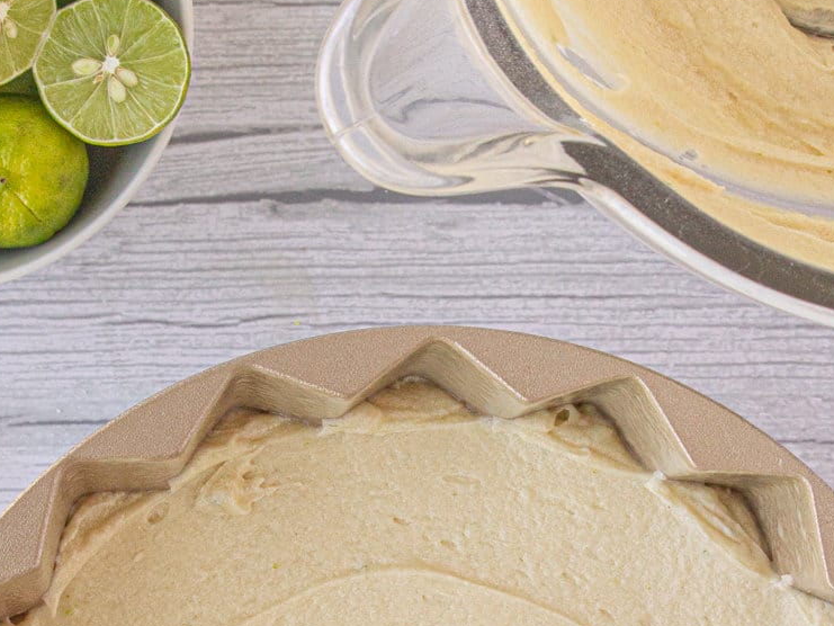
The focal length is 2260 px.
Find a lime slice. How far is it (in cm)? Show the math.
Pixel: (114, 68)
Edges: (48, 32), (180, 106)
Apparent size = √((180 − 48)² + (106 − 32)²) = 151 px
True size ≈ 3.6 cm
Distance from the camera = focal length × true size ÷ apparent size = 2260 × 3.6 ÷ 151 = 53.9 cm
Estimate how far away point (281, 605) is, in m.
0.543
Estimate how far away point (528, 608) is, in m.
0.548
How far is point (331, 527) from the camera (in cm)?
54.3
